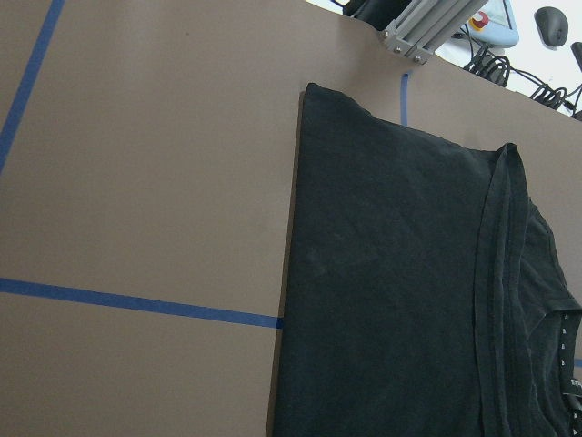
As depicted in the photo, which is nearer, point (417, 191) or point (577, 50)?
point (417, 191)

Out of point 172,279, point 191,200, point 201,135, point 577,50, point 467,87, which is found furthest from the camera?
point 577,50

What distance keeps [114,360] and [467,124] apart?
1.718 feet

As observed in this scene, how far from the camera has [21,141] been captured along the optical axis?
0.345 metres

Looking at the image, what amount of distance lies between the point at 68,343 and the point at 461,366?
0.379 metres

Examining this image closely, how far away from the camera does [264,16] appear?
496 mm

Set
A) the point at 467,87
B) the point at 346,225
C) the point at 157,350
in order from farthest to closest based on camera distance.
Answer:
the point at 467,87
the point at 346,225
the point at 157,350

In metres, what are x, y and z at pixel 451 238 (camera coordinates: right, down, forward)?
(0.190, 0.021, 0.503)

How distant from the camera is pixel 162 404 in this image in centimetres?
32.5

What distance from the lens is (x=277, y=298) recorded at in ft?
1.284

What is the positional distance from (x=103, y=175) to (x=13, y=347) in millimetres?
148

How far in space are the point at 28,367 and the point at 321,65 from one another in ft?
1.387

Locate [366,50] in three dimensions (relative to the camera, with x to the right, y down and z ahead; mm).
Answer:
(97, -221, 549)

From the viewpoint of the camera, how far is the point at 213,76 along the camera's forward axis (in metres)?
0.441

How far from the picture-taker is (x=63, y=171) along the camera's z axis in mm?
350

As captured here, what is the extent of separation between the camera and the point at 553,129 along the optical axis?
2.201 ft

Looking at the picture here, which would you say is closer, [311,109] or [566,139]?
[311,109]

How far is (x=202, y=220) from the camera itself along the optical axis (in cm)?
38.5

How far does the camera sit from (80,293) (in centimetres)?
32.7

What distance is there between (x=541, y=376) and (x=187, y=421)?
0.401m

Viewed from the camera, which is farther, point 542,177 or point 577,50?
point 577,50

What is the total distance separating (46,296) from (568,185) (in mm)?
696

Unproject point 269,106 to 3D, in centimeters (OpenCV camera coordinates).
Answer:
(-2.4, -12.3, 45.8)
